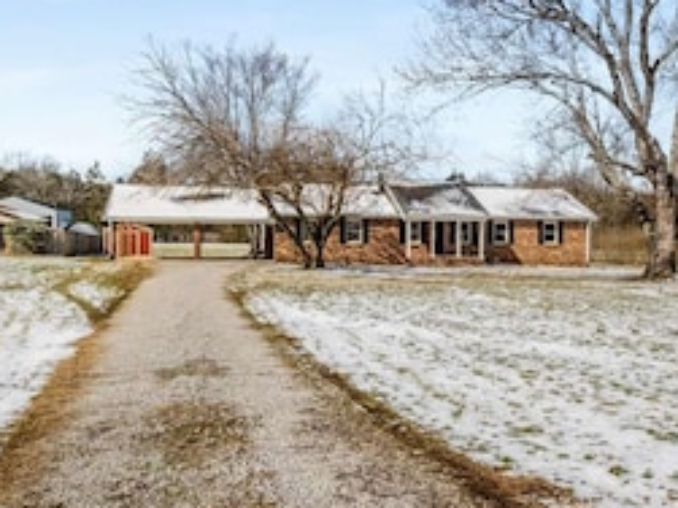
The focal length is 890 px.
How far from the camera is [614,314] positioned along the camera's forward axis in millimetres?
16565

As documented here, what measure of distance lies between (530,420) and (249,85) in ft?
95.8

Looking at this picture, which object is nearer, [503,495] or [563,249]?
[503,495]

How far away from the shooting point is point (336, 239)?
40389 millimetres

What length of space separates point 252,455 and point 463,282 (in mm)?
20046

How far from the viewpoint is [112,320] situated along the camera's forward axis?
16.1 m

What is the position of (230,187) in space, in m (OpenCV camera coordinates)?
(-4.18, -2.63, 35.43)

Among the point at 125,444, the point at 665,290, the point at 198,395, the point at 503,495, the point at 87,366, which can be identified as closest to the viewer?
the point at 503,495

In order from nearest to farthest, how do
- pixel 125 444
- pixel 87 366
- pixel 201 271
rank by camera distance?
pixel 125 444, pixel 87 366, pixel 201 271

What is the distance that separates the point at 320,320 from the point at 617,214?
45325 mm

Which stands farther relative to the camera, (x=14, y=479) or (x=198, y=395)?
(x=198, y=395)

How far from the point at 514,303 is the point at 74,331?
9009 millimetres

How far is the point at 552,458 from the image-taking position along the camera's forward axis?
21.2 ft

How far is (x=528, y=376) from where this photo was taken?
9855mm

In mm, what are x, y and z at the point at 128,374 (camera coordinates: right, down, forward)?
(-2389, 1368, 10493)

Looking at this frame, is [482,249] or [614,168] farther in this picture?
[482,249]

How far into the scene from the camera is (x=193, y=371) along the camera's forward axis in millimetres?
10575

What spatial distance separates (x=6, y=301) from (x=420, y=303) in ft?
27.7

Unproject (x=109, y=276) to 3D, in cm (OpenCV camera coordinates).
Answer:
(-672, 65, 2696)

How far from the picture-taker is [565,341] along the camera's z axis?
12762 millimetres

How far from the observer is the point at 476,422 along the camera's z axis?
7720 mm

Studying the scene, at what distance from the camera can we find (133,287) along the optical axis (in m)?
23.5

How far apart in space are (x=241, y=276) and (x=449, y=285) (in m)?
6.71
